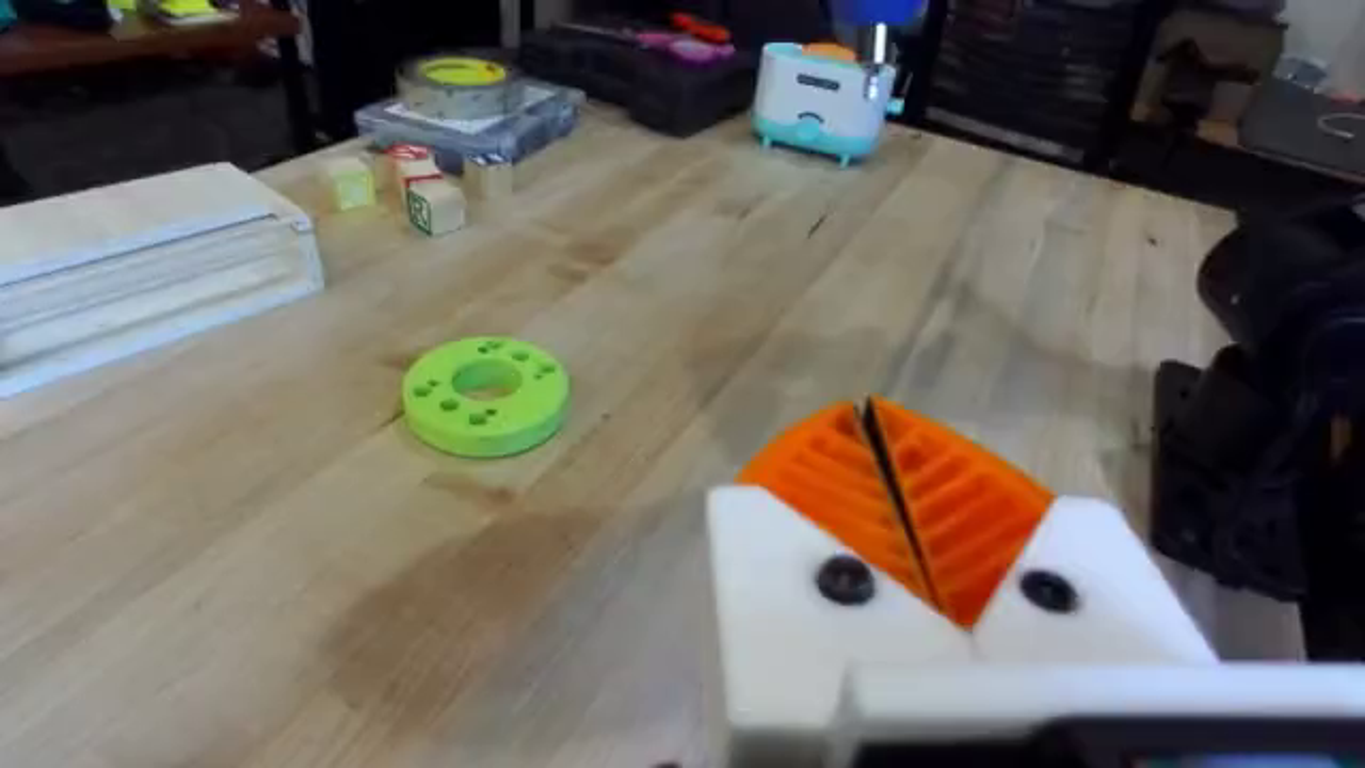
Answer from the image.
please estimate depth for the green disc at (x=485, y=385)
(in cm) I'd say 44.1 cm.
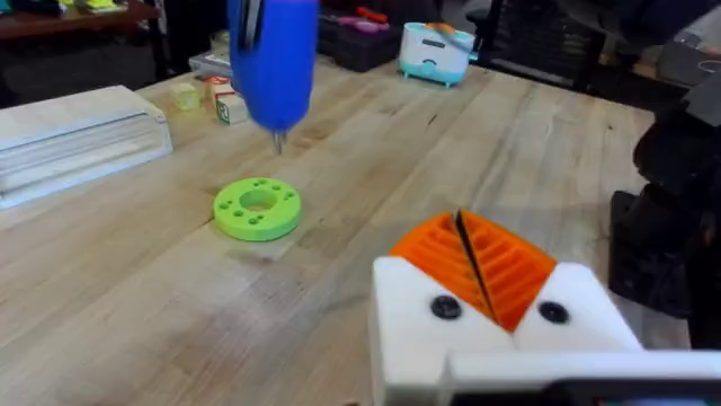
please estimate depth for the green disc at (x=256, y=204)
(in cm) I'd say 44.1 cm.
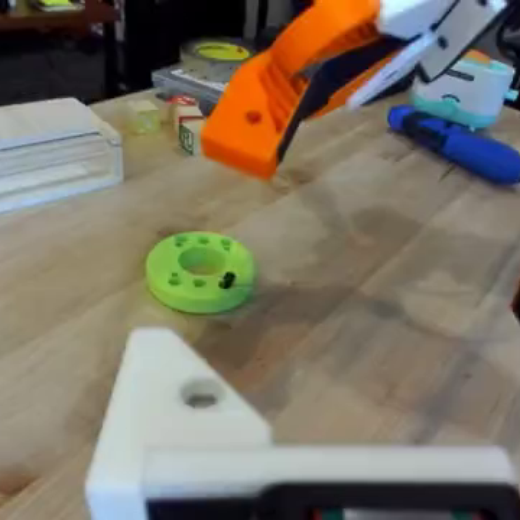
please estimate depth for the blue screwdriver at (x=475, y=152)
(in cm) I'd say 65.0 cm.
